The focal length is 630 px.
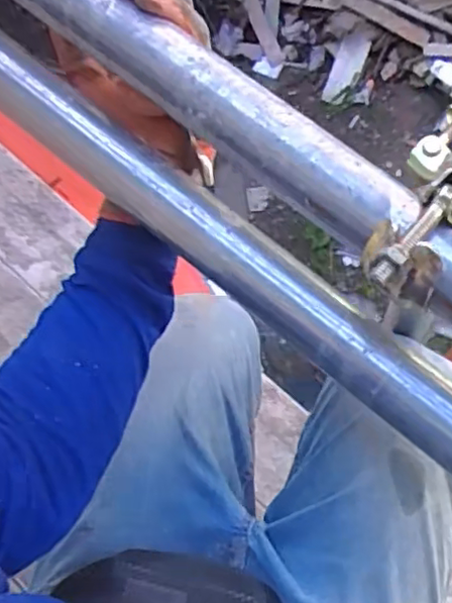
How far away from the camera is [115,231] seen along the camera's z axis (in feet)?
1.67

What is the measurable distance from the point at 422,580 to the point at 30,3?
492 millimetres

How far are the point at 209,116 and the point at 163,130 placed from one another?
0.294ft

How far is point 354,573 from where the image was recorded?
0.46 m

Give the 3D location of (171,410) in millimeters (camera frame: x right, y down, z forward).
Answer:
(-50, 105, 600)

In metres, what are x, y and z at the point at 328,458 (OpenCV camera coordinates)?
(0.086, 0.133, 0.514)

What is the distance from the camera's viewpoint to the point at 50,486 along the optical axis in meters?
0.45

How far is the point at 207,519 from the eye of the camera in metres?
0.54

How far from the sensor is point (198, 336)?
0.66 meters

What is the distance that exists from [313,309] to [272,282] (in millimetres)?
32

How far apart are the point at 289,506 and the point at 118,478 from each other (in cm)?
15.6

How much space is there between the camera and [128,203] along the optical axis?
18.30 inches

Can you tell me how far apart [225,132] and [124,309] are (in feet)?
0.51

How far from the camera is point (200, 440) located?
1.930ft

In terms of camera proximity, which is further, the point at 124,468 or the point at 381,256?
the point at 124,468

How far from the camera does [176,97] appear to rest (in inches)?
16.50

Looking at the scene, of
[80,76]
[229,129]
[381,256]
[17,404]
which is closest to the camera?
[381,256]

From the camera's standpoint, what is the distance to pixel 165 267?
1.661 ft

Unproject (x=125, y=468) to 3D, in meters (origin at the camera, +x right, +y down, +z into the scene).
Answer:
(-0.088, 0.152, 0.570)

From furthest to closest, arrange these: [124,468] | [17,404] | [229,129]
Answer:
[124,468] → [17,404] → [229,129]

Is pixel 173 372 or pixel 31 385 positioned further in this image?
pixel 173 372

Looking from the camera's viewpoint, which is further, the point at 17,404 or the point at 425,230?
the point at 17,404

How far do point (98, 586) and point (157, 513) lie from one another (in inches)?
4.03
